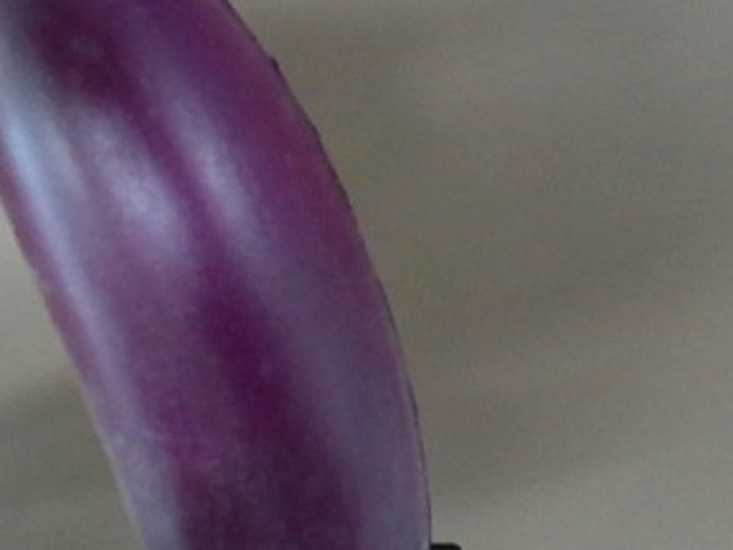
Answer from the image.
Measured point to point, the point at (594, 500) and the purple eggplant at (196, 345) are 16.2 cm apart.
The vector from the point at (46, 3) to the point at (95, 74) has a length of 0.9 cm.
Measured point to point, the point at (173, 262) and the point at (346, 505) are 3.7 cm apart.
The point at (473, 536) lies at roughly 24.2 cm from the camera.
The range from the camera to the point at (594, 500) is 24.4 cm.
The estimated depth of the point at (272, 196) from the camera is 10.7 cm.
